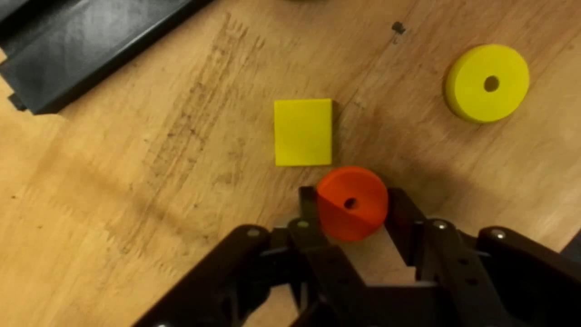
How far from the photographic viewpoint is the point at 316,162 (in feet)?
0.53

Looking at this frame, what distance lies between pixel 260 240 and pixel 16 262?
15.7 cm

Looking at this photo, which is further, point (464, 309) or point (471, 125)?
point (471, 125)

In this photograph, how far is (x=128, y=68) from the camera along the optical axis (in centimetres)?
16.1

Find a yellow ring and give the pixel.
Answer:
(488,84)

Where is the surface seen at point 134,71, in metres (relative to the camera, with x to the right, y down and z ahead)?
(-0.076, -0.046, 0.161)

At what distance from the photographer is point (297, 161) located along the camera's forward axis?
16.2 cm

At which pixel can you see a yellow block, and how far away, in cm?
(303, 132), 15.9 cm

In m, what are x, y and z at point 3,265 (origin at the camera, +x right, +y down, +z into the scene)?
(-0.157, 0.054, 0.182)

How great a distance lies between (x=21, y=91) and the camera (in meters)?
0.15

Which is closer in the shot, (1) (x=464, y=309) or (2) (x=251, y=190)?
(1) (x=464, y=309)

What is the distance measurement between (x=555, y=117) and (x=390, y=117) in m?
0.09

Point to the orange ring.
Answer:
(352,222)

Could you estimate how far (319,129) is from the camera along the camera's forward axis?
6.26 inches

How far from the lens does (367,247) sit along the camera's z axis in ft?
0.61

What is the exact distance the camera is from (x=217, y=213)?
178 mm

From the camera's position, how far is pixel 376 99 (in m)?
0.17

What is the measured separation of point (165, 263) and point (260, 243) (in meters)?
0.10

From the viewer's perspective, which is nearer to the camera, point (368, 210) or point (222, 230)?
point (368, 210)

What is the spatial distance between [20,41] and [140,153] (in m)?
0.07
